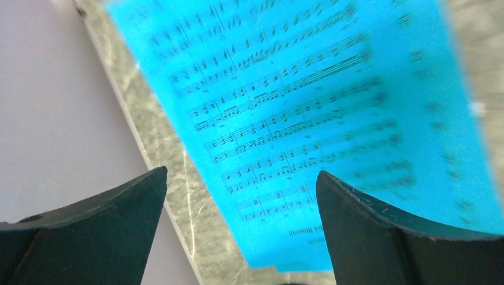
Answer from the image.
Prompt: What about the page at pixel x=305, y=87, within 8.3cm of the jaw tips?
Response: no

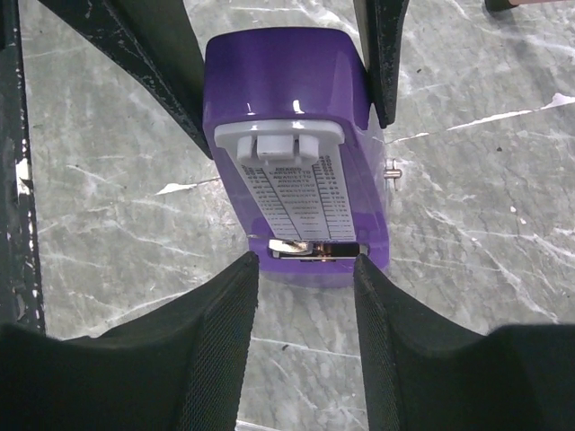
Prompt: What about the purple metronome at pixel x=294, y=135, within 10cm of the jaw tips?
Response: yes

